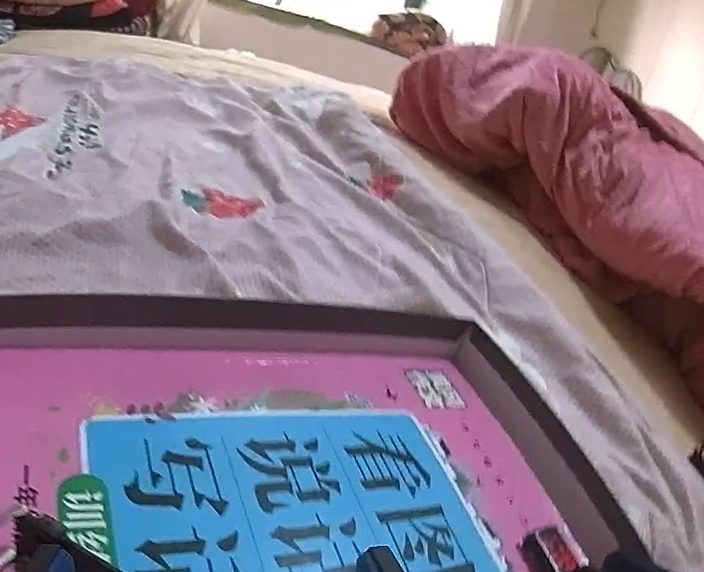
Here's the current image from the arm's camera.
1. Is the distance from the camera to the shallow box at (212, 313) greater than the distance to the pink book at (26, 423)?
Yep
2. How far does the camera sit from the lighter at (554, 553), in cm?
The camera is 20.7 cm from the lighter at (554, 553).
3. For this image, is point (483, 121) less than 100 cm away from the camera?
Yep
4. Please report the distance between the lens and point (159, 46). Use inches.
I'd estimate 52.3 in.
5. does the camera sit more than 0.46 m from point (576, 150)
Yep
